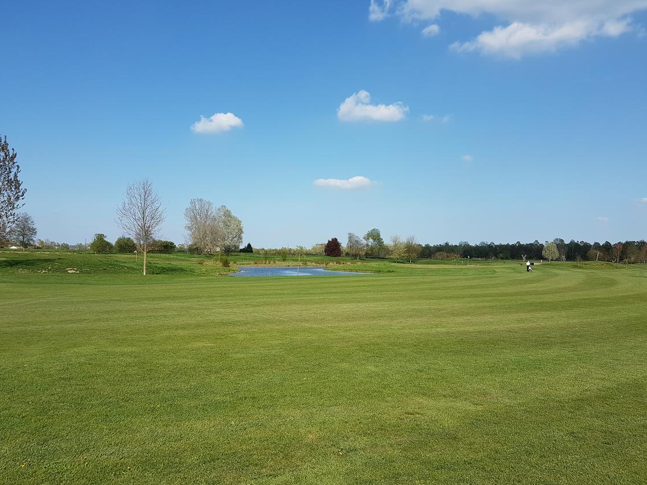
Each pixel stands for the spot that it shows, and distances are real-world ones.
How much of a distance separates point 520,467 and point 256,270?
6500 cm

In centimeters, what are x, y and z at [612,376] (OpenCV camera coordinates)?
(497, 232, 736)

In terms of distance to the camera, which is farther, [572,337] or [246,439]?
[572,337]

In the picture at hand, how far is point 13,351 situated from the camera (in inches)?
344

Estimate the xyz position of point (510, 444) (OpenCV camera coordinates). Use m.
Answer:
(2.07, 2.25, 4.74)

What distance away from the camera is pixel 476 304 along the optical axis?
1738 centimetres

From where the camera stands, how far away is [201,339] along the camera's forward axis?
1027cm

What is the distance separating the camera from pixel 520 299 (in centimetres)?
1900

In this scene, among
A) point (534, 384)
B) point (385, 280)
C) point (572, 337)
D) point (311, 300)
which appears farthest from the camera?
point (385, 280)

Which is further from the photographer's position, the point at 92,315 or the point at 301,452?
the point at 92,315

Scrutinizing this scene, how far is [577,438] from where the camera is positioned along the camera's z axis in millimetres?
4907

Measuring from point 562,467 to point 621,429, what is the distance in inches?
60.6

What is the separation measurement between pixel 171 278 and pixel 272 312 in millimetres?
22326

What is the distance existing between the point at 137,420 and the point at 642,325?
1362 cm

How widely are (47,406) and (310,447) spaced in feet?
12.2

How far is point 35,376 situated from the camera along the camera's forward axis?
6971 millimetres

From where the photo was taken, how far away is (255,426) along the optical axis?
16.7ft

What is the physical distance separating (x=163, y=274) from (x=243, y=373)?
36.9 m

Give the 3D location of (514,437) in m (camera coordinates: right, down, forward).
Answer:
(2.21, 2.26, 4.94)

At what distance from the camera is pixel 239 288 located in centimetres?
2499

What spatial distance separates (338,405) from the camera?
588 cm

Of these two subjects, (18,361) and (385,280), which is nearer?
(18,361)

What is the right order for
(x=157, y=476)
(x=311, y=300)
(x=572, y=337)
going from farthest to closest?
(x=311, y=300) > (x=572, y=337) > (x=157, y=476)
